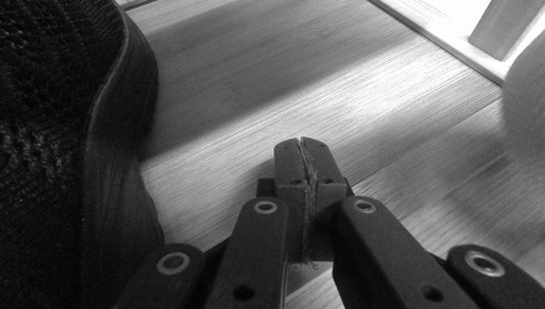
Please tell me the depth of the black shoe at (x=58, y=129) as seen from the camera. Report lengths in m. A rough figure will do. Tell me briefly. Roughly 0.07 metres from the viewpoint.
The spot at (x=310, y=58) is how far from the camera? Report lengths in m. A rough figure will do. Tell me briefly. Approximately 0.15 metres.
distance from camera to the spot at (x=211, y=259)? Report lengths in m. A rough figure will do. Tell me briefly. Its depth is about 0.06 metres.
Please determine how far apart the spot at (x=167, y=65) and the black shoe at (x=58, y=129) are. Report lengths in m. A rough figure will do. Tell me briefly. Roughly 0.10 metres.
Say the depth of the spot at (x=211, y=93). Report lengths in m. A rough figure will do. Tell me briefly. Looks like 0.15 metres.
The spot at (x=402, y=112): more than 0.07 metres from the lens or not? Yes.
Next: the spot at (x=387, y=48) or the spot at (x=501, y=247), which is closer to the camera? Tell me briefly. The closer one is the spot at (x=501, y=247).
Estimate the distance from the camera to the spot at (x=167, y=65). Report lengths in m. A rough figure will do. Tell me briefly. 0.16 metres or so.
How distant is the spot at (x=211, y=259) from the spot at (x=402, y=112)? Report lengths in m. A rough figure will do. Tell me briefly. 0.11 metres
